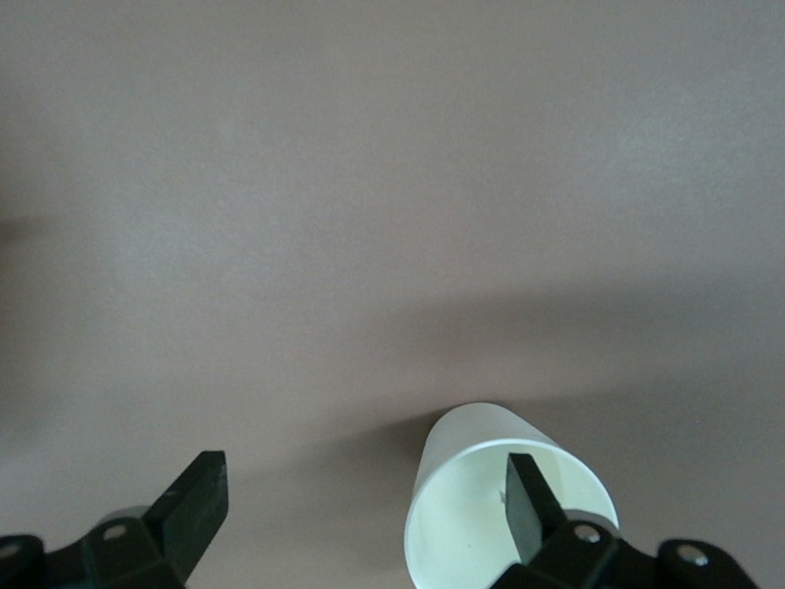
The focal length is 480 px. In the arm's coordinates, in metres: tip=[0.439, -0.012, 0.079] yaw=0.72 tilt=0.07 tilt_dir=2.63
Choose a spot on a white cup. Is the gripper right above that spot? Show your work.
White cup: pixel (481, 546)
Where the gripper would land: (380, 414)
Offset right in the image ≈ 0.047 m
Offset up in the image ≈ -0.052 m
Image right, in the arm's axes = (cos(yaw), sin(yaw)) = (cos(0.72), sin(0.72)) = (0.752, 0.659)
Image up, in the arm's axes = (-sin(yaw), cos(yaw)) = (-0.659, 0.752)
Move = offset right × image right + offset up × image up = 0.047 × (0.752, 0.659) + (-0.052) × (-0.659, 0.752) = (0.070, -0.008) m
Target = tip + move = (0.439, -0.012) + (0.070, -0.008) = (0.509, -0.020) m
Distance to move = √(0.070² + (-0.008)²) = 0.070 m
Lined up (within 0.02 m)? 0.070 ≥ 0.02, so no
